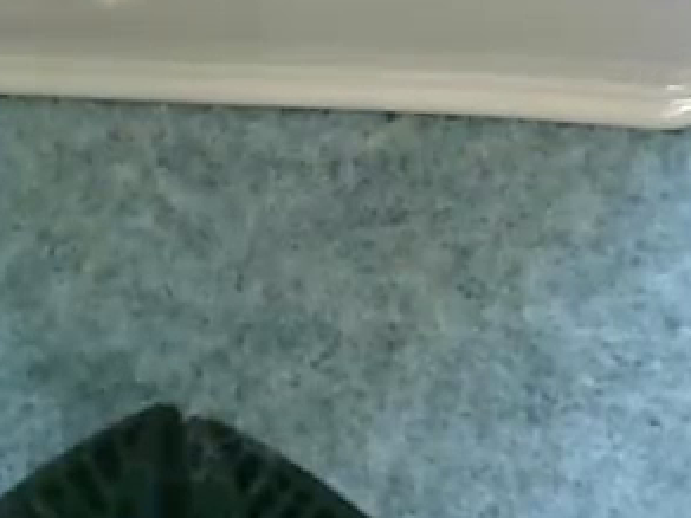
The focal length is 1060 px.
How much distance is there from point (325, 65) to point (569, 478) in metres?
0.062

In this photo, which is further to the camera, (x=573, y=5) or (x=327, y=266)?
(x=327, y=266)

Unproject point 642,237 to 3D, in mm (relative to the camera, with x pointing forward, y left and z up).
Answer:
(147, -39, 3)

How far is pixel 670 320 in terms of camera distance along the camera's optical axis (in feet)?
0.475

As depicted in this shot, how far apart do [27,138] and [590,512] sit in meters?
0.092

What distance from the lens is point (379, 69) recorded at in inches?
5.53

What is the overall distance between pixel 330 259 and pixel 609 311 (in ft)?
0.123

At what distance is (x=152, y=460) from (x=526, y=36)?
0.065 metres

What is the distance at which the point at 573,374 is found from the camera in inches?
5.64

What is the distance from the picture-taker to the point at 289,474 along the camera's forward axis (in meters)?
0.115

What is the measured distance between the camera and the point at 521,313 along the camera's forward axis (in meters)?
0.145

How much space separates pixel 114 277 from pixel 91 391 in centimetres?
1.6

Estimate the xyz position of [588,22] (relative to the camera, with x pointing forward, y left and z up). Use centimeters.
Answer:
(12.2, -2.7, 2.7)

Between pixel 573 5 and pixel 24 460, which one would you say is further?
pixel 24 460

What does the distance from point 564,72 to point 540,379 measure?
0.131 ft

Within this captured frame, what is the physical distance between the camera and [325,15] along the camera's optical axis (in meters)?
0.124

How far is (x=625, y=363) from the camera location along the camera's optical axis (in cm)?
14.4

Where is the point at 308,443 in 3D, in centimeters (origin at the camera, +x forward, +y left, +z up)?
(14.2, 0.5, -2.4)

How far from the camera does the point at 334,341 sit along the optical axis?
144mm

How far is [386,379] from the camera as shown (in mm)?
143

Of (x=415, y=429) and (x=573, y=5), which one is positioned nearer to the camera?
(x=573, y=5)
